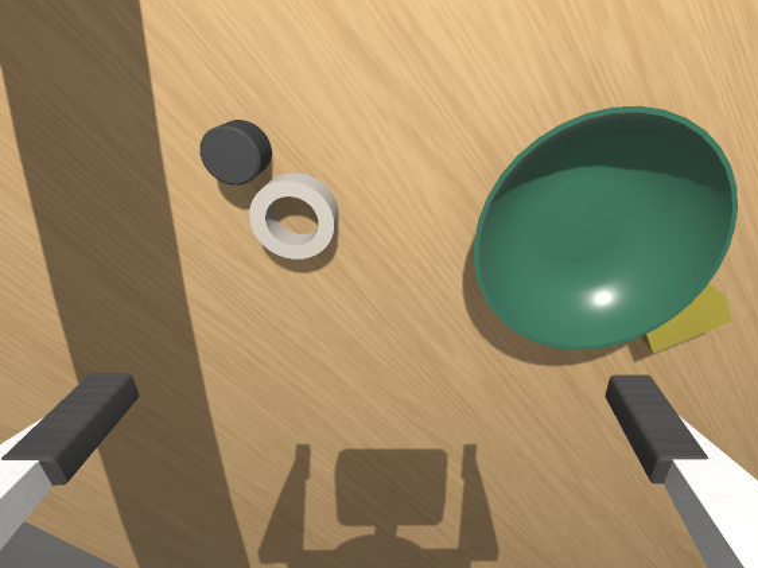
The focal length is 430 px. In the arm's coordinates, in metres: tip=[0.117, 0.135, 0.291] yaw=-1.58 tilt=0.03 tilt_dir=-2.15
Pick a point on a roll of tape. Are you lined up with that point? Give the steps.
Roll of tape: at (283, 236)
Going straight down, the gripper lands at: (399, 166)
Error right in the picture ~ -0.075 m
Error up in the picture ~ -0.042 m
Picture right, in the arm's axes = (cos(yaw), sin(yaw)) = (cos(-1.58), sin(-1.58)) = (-0.009, -1.000)
Picture up, in the arm's axes = (-sin(yaw), cos(yaw)) = (1.000, -0.009)
Move = error right * picture right + error up * picture up = -0.075 * (-0.009, -1.000) + (-0.042) * (1.000, -0.009) = (-0.041, 0.075) m
New position = tip + move = (0.117, 0.135) + (-0.041, 0.075) = (0.076, 0.210) m
Length of the move = sqrt((-0.041)**2 + 0.075**2) = 0.085 m
Lined up (within 0.02 m)? 0.085 >= 0.02, so no
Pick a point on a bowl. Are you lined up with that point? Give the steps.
Bowl: at (605, 228)
Going straight down, the gripper lands at: (399, 166)
Error right in the picture ~ 0.138 m
Error up in the picture ~ -0.039 m
Picture right, in the arm's axes = (cos(yaw), sin(yaw)) = (cos(-1.58), sin(-1.58)) = (-0.009, -1.000)
Picture up, in the arm's axes = (-sin(yaw), cos(yaw)) = (1.000, -0.009)
Move = error right * picture right + error up * picture up = 0.138 * (-0.009, -1.000) + (-0.039) * (1.000, -0.009) = (-0.040, -0.138) m
New position = tip + move = (0.117, 0.135) + (-0.040, -0.138) = (0.077, -0.003) m
Length of the move = sqrt((-0.040)**2 + (-0.138)**2) = 0.144 m
Lined up (within 0.02 m)? 0.144 >= 0.02, so no
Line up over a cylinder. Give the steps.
Cylinder: at (236, 152)
Going straight down, the gripper lands at: (399, 166)
Error right in the picture ~ -0.089 m
Error up in the picture ~ 0.013 m
Picture right, in the arm's axes = (cos(yaw), sin(yaw)) = (cos(-1.58), sin(-1.58)) = (-0.009, -1.000)
Picture up, in the arm's axes = (-sin(yaw), cos(yaw)) = (1.000, -0.009)
Move = error right * picture right + error up * picture up = -0.089 * (-0.009, -1.000) + 0.013 * (1.000, -0.009) = (0.014, 0.089) m
New position = tip + move = (0.117, 0.135) + (0.014, 0.089) = (0.131, 0.224) m
Length of the move = sqrt(0.014**2 + 0.089**2) = 0.090 m
Lined up to begin with (within 0.02 m)? 0.090 >= 0.02, so no
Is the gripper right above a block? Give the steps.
Block: at (691, 321)
Going straight down, the gripper lands at: (399, 166)
Error right in the picture ~ 0.204 m
Error up in the picture ~ -0.100 m
Picture right, in the arm's axes = (cos(yaw), sin(yaw)) = (cos(-1.58), sin(-1.58)) = (-0.009, -1.000)
Picture up, in the arm's axes = (-sin(yaw), cos(yaw)) = (1.000, -0.009)
Move = error right * picture right + error up * picture up = 0.204 * (-0.009, -1.000) + (-0.100) * (1.000, -0.009) = (-0.102, -0.203) m
New position = tip + move = (0.117, 0.135) + (-0.102, -0.203) = (0.015, -0.068) m
Length of the move = sqrt((-0.102)**2 + (-0.203)**2) = 0.227 m
Lined up (within 0.02 m)? 0.227 >= 0.02, so no
